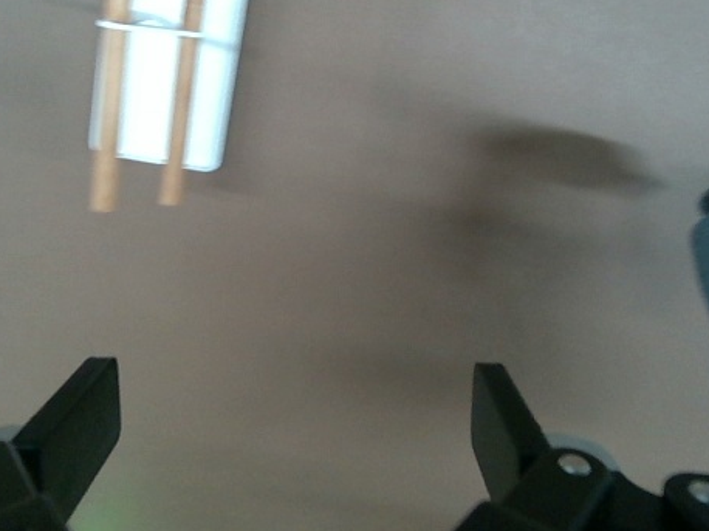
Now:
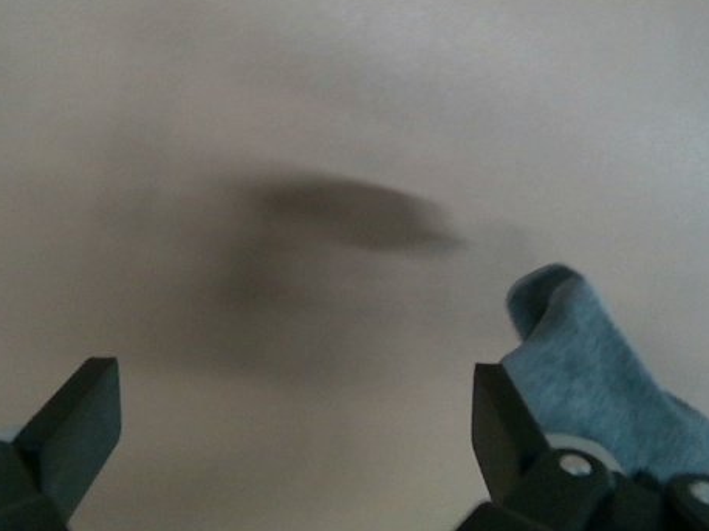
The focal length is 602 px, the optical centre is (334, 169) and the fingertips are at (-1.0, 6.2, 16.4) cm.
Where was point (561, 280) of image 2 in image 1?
out of view
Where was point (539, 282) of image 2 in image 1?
out of view
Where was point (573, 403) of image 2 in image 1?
out of view
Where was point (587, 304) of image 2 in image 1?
out of view
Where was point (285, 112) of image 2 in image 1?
[501, 68]
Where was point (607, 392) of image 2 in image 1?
out of view
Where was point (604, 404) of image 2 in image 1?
out of view
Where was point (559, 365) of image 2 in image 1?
out of view
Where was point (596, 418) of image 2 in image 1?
out of view
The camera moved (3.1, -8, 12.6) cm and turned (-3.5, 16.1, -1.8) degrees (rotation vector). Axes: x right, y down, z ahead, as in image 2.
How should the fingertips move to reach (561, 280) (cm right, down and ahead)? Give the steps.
Same point in image 1: out of view, so can't triangulate
Depth ≈ 32.2 cm
Right of the camera = (x - centre x) × depth / focal length = (561 - 334) × 32.2 / 602 = 12.1 cm
Down from the camera = (y - centre y) × depth / focal length = (280 - 169) × 32.2 / 602 = 5.9 cm
From the fingertips = (right, down, depth) - fingertips = (12.1, 5.9, 32.2) - (-1.0, 6.2, 16.4) = (13.1, -0.3, 15.8) cm
Between the fingers? no
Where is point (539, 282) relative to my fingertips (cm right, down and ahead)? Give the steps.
Same point in image 1: out of view, so can't triangulate
Depth ≈ 33.4 cm
Right of the camera = (x - centre x) × depth / focal length = (539 - 334) × 33.4 / 602 = 11.4 cm
Down from the camera = (y - centre y) × depth / focal length = (282 - 169) × 33.4 / 602 = 6.3 cm
From the fingertips = (right, down, depth) - fingertips = (11.4, 6.3, 33.4) - (-1.0, 6.2, 16.4) = (12.4, 0.1, 17.0) cm
Between the fingers? no
